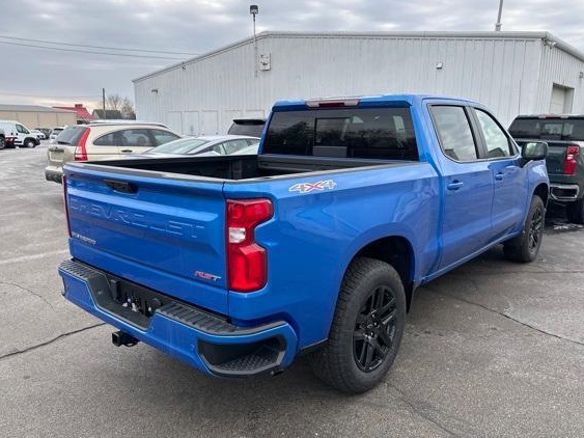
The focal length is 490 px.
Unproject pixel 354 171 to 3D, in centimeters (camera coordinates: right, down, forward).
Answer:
(37, -28, 291)

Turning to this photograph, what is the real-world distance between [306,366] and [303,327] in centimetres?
113

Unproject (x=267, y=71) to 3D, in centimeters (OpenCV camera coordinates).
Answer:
(-97, -578, 1914)

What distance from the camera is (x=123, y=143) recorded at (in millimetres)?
10754

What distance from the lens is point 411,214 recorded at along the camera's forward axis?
133 inches

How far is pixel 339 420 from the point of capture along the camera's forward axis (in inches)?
117

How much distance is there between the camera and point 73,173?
3.32m

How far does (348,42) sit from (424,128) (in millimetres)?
14692

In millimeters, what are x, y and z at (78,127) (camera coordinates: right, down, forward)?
(-4763, -2047, 10880)

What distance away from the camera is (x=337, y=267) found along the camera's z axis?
2.77 m

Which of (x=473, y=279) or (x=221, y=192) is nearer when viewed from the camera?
(x=221, y=192)

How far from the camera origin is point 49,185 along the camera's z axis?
1420cm

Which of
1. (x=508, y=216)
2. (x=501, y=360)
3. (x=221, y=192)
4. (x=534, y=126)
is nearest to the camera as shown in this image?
(x=221, y=192)

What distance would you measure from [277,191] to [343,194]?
0.52 metres

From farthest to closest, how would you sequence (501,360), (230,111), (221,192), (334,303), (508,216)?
1. (230,111)
2. (508,216)
3. (501,360)
4. (334,303)
5. (221,192)

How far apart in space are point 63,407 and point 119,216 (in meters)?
1.31

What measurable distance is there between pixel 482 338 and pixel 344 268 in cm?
194

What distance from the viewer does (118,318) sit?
293 cm

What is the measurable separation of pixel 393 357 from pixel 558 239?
18.1ft

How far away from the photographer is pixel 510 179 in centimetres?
505

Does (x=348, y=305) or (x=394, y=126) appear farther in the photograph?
(x=394, y=126)

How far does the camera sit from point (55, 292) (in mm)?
5127

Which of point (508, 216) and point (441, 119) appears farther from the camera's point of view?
point (508, 216)
